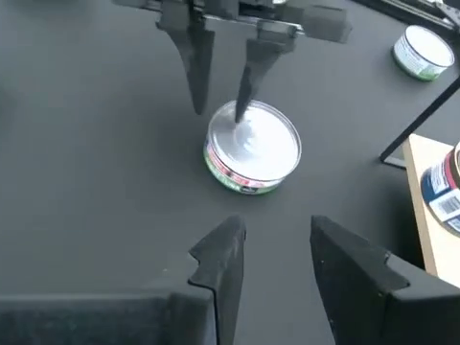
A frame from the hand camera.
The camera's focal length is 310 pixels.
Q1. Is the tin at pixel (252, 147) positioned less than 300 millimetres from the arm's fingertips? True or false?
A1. true

